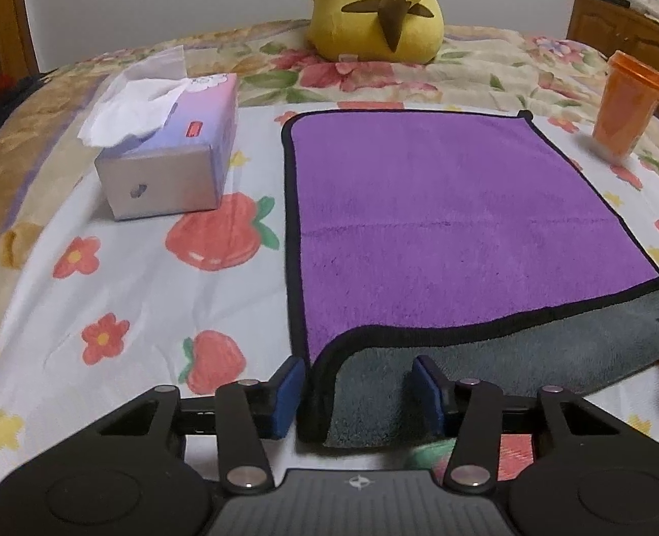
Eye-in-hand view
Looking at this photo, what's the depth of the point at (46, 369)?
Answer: 16.9 cm
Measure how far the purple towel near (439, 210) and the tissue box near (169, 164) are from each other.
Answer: 19.1 cm
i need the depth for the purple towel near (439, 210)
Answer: 26.1 cm
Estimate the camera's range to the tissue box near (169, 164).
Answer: 23.1 cm
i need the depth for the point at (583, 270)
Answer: 22.5 cm
